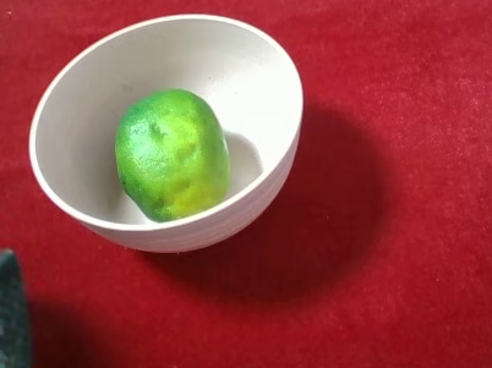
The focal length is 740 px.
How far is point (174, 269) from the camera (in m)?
0.423
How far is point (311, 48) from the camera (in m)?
0.518
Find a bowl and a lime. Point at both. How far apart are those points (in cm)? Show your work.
Bowl: at (258, 58), depth ≈ 44.2 cm
Lime: at (171, 154), depth ≈ 40.2 cm
Offset in the image plane ≈ 7.1 cm
Depth offset = 44.2 − 40.2 = 4.0 cm
Total distance = √(offset in the image plane² + depth offset²) = √(7.1² + 4.0²) = 8.1 cm
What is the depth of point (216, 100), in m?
0.476
